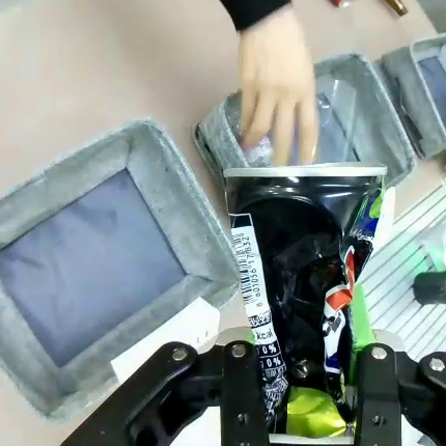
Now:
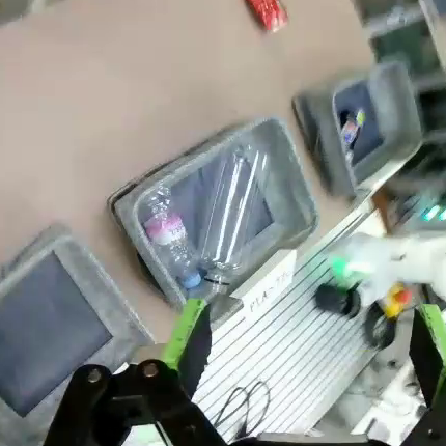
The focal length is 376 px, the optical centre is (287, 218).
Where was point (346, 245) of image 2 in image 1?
[443, 230]
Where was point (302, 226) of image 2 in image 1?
[398, 172]
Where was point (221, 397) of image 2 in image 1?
hidden
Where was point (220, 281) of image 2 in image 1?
hidden
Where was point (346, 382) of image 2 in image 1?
out of view
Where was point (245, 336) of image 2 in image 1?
hidden
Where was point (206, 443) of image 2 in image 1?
on the gripper
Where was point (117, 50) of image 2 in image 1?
[200, 5]
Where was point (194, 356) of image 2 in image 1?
on the gripper
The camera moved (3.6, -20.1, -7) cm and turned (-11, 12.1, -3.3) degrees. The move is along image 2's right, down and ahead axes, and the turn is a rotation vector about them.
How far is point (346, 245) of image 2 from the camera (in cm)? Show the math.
In image 1: (443, 230)
Lens distortion: too large to triangulate
Depth by eye ≈ 103.2 cm
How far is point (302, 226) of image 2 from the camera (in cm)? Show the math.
In image 1: (398, 172)
Lens distortion: small
With the camera's turn undone = (398, 172) rotated by (11, -12.1, 3.3) degrees = (323, 104)
Parallax in y = 104 - 226 = -122 px
Pixels from centre = 104 - 218 = -114 px
Depth = (focal length * move down - pixels from centre * move ahead) / parallax = (376 * (-20.1) - (-114) * (-7)) / (-122) = (-7557.6 - 798) / (-122) = -8355.6 / (-122) = 68.5 cm
